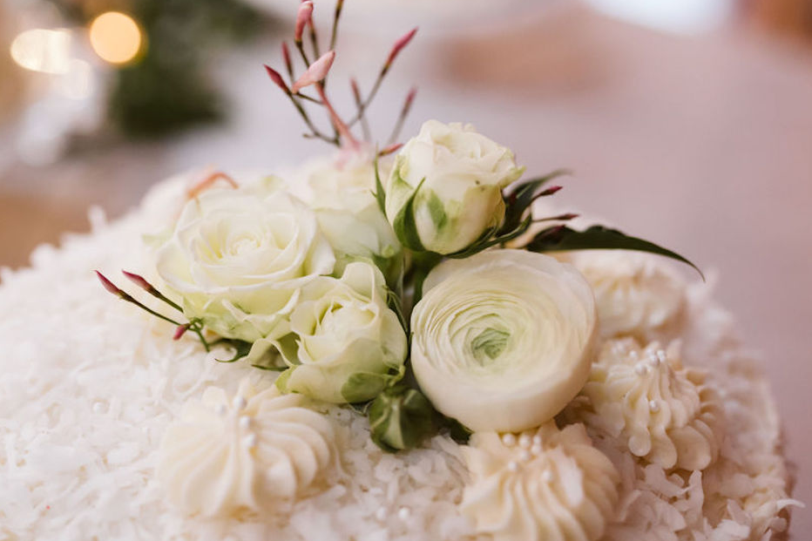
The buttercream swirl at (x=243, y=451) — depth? Depth: 30.2 centimeters.
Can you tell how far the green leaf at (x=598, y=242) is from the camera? It's roughly 34.3 centimeters from the lens.
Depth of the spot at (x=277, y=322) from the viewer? Maybe 31.5 centimeters.
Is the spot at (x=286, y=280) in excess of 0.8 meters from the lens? no
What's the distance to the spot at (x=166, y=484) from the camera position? Estimated at 30.5 centimeters.
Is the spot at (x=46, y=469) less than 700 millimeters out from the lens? yes
